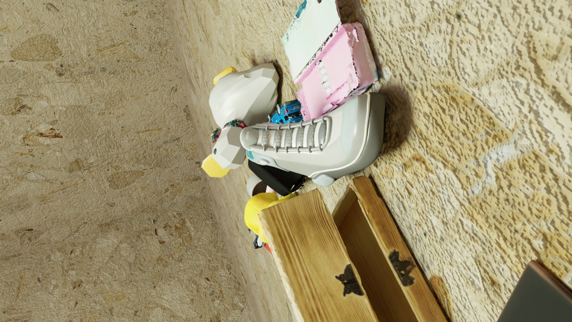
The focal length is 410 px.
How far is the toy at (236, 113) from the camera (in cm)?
87.9
